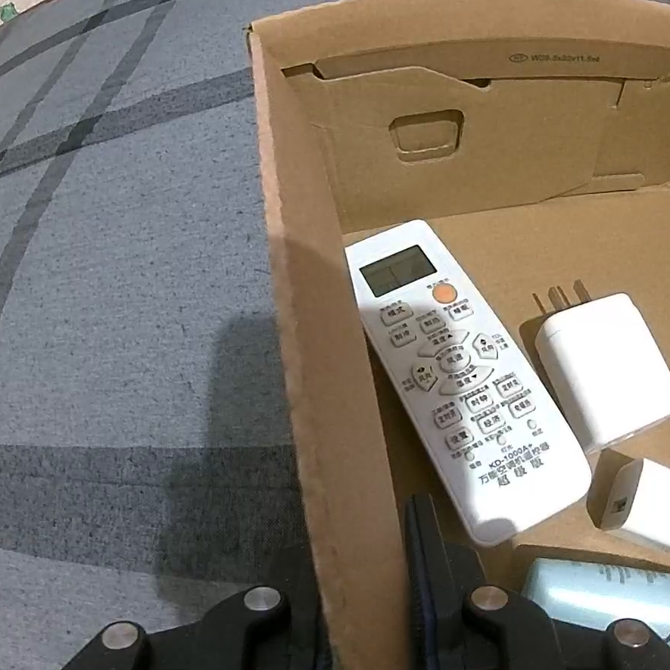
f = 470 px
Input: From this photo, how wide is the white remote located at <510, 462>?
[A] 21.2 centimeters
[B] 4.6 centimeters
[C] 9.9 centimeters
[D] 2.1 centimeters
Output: B
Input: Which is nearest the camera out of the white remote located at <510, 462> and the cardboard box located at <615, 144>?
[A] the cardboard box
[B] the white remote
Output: B
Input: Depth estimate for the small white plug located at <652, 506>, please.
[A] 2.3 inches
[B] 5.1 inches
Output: B
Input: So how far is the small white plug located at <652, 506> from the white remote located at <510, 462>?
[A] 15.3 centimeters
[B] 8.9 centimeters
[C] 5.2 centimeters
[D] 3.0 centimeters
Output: C
